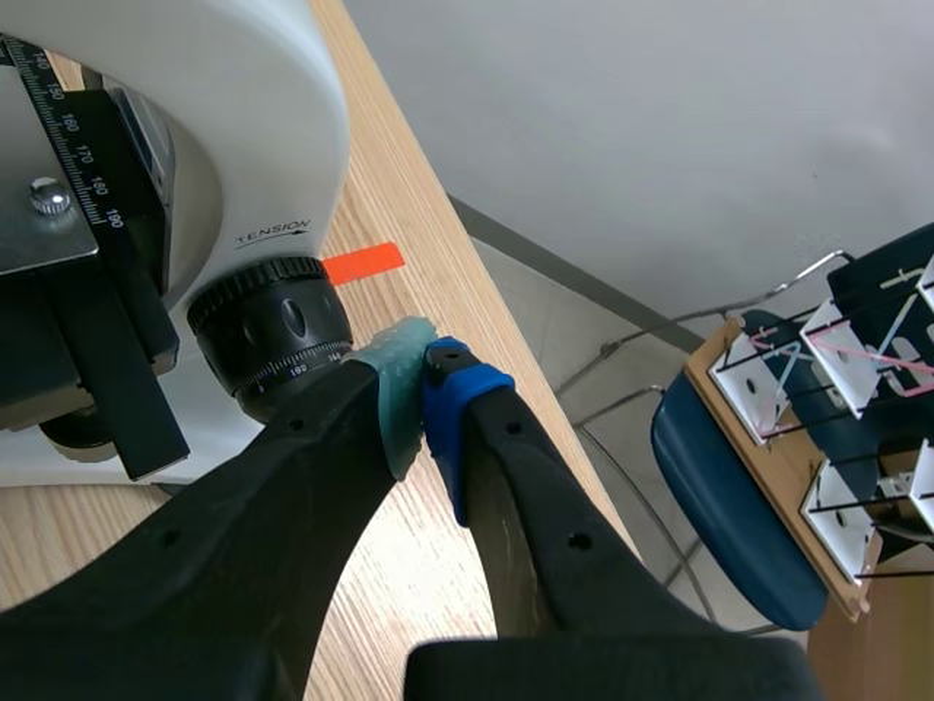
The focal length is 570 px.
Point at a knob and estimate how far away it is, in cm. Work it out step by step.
Location: (278, 342)
Edge pixels: (210, 368), (339, 296)
Span in the image = sqrt((339 - 210)^2 + (368 - 296)^2) = 148 px
Real span: about 5.5 cm
Depth = focal length * real span / span in the image = 570 * 5.5 / 148 = 21.2 cm
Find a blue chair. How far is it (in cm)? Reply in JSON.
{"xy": [731, 498], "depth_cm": 92.0}
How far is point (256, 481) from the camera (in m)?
0.074
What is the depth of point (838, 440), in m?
1.045
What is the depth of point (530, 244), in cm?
145.1
